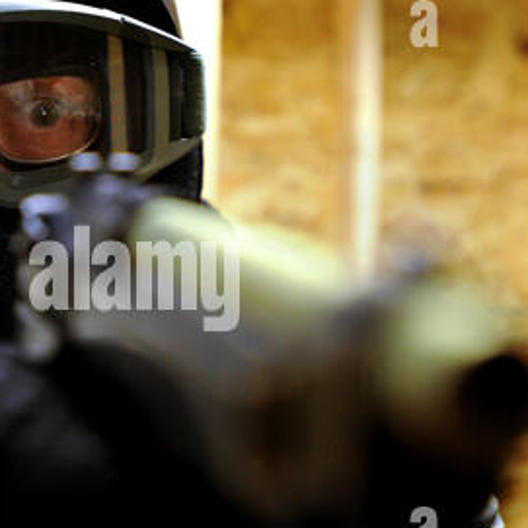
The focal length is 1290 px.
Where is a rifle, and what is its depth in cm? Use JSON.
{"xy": [291, 367], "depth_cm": 39.9}
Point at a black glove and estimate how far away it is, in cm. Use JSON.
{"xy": [20, 478], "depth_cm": 45.7}
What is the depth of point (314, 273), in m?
0.42
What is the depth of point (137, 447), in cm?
45.2
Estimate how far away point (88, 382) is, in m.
0.46
